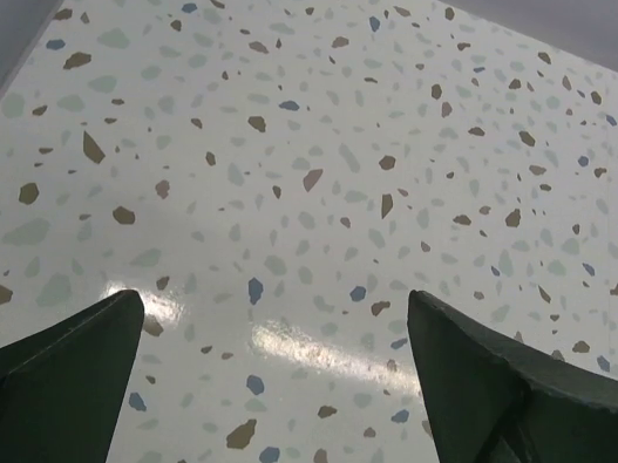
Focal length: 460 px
Input: In three-dimensional space, how far apart are the spot at <324, 240> and the spot at <470, 75> in centimetres?
Output: 27.0 centimetres
Input: How far off is the spot at <17, 72> from whoever took this picture in centimetres?
Output: 38.7 centimetres
Input: What is the distance between the spot at <545, 236> and the spot at <446, 193>, measured point to point in centimetres?
Output: 11.2 centimetres
Input: Distance, the spot at <17, 72> to the spot at <522, 193> in centimetres?
Output: 49.4 centimetres
Input: What's the depth of the spot at <446, 193> in this frame in centimetres?
Output: 45.1 centimetres
Input: Need depth of the spot at <251, 95> from the camera. I need it in centimetres.
Output: 43.5 centimetres
